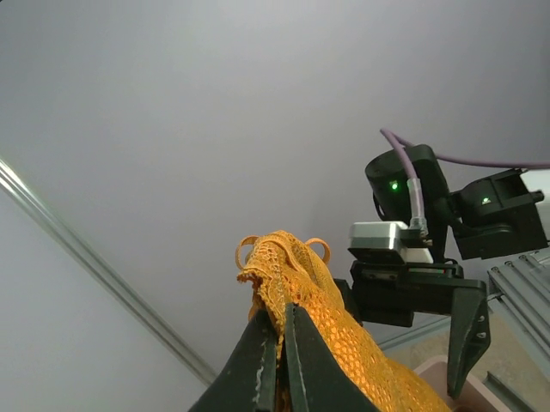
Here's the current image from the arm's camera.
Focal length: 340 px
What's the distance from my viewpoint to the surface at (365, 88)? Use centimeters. Roughly 59.8 cm.
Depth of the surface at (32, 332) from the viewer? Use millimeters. Depth: 570 mm.
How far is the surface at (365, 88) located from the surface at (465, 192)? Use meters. It's about 0.314 m.
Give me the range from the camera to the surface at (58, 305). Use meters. 0.633 m.
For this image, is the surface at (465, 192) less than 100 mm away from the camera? Nope
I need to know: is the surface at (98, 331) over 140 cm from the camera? Nope
